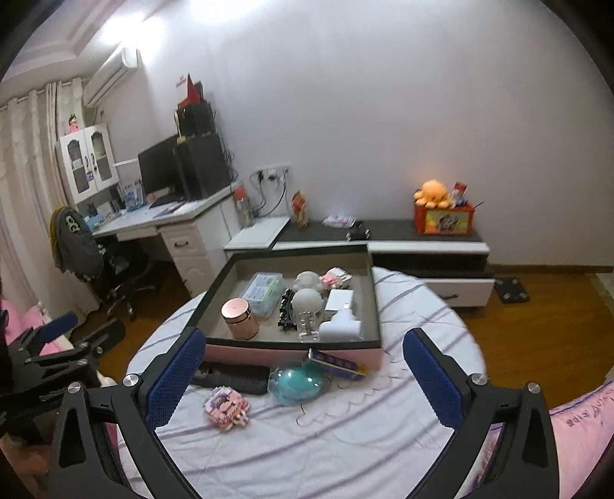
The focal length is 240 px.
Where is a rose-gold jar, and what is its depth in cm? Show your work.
Location: (237, 314)
Opposite edges: (227, 325), (252, 313)
Span in pixels = sqrt((252 - 227)^2 + (325 - 313)^2) = 28 px
Physical span: about 4.1 cm
Distance from the camera = focal length * physical span / span in pixels = 240 * 4.1 / 28 = 35.1 cm
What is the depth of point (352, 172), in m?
1.31
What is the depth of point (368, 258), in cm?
42.6
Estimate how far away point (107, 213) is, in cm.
178.2
